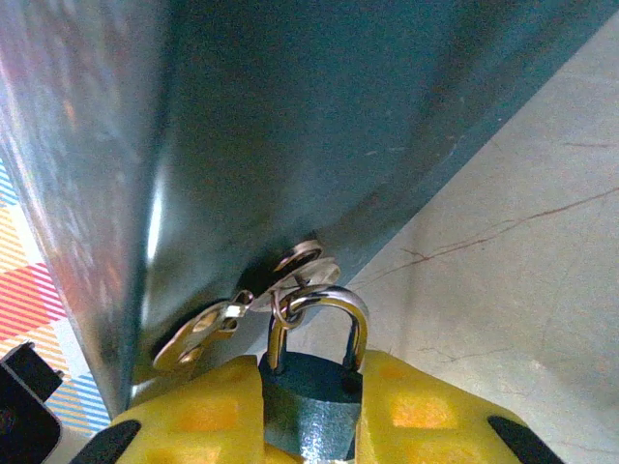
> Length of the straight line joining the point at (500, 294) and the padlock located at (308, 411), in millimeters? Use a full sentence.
The padlock located at (308, 411) lies at a distance from the point at (500, 294) of about 52 millimeters.
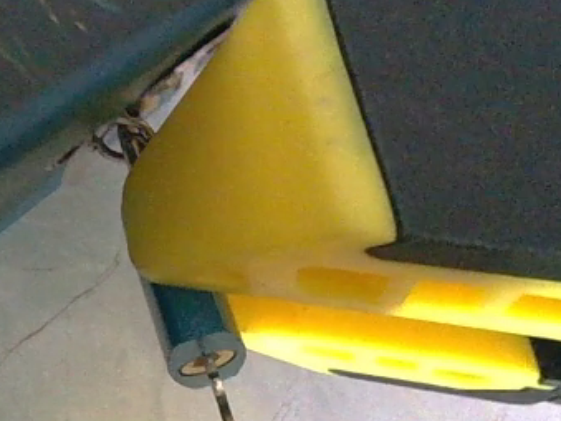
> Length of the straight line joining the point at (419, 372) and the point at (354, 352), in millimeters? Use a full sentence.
The point at (354, 352) lies at a distance from the point at (419, 372) of about 13 millimeters.
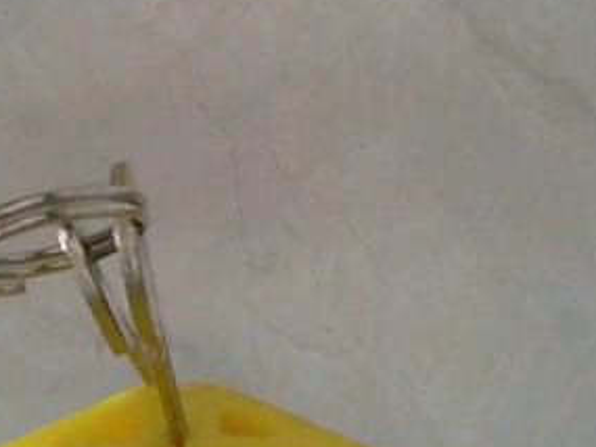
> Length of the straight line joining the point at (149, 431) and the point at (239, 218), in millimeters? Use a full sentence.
The point at (239, 218) lies at a distance from the point at (149, 431) of about 261 millimeters.
